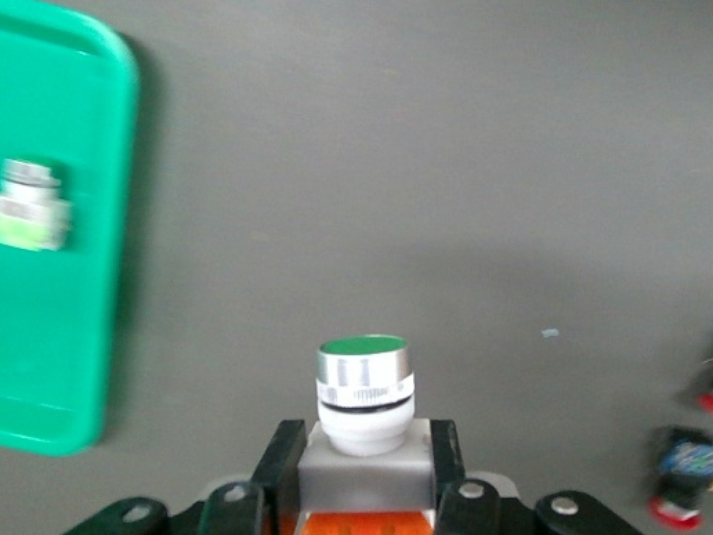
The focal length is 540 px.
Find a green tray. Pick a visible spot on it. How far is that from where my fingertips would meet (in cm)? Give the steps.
Where the fingertips would meet: at (368, 473), depth: about 16.4 cm
Green tray: at (46, 78), depth: about 37.0 cm
Ahead = object depth - fingertip depth = 37.0 - 16.4 = 20.6 cm
Right of the fingertips: about -23.8 cm
Down from the fingertips: about -19.7 cm
Total distance = sqrt(ahead^2 + right^2 + down^2) = sqrt(20.6^2 + (-23.8)^2 + (-19.7)^2) = 37.1 cm
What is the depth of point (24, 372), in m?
0.431
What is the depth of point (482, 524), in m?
0.105
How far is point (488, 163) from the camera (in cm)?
38.4
